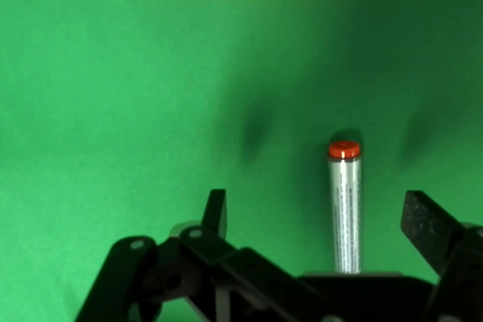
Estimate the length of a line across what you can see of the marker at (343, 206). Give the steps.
Actual size: about 1.7 cm
Edges: (332, 206), (361, 206)
Size in the image = 361 - 332 = 29 px
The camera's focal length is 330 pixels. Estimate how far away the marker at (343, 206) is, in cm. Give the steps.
Depth = focal length * actual size / size in the image = 330 * 1.7 / 29 = 19.3 cm
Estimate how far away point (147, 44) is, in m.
0.180
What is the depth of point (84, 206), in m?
0.217
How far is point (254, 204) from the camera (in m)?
0.213
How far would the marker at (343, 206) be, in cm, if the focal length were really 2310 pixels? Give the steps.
Depth = focal length * actual size / size in the image = 2310 * 1.7 / 29 = 135.4 cm
